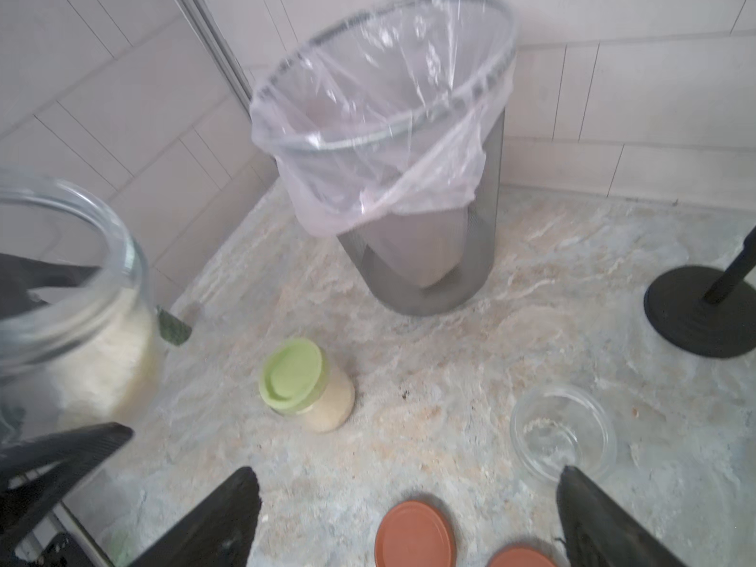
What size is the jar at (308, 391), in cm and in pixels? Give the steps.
Actual span ≈ 12.0 cm
Edge pixels: (271, 354), (341, 424)
Span in the image = √((341 - 271)² + (424 - 354)²) = 99 px
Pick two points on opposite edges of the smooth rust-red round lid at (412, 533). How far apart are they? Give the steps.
Actual span ≈ 8.1 cm
Edge pixels: (376, 533), (452, 533)
Span in the image = 452 - 376 = 76 px
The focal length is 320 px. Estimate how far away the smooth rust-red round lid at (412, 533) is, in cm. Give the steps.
Distance from the camera = focal length × actual span / span in the image = 320 × 8.1 / 76 = 34.1 cm
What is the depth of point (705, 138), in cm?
42.2
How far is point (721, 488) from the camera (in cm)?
30.2
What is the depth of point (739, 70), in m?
0.366
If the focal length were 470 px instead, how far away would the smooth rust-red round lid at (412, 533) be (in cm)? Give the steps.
Distance from the camera = focal length × actual span / span in the image = 470 × 8.1 / 76 = 50.1 cm
